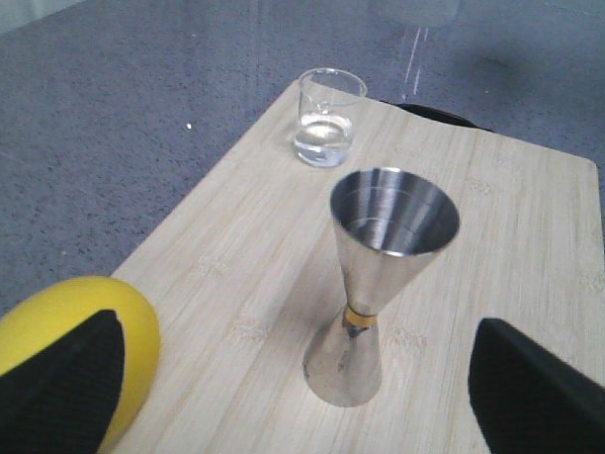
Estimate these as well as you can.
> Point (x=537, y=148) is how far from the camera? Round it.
43 centimeters
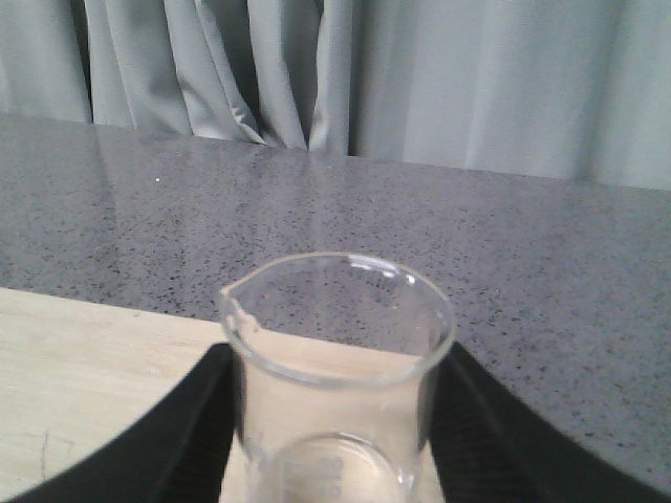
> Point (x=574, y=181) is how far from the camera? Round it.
45 centimeters
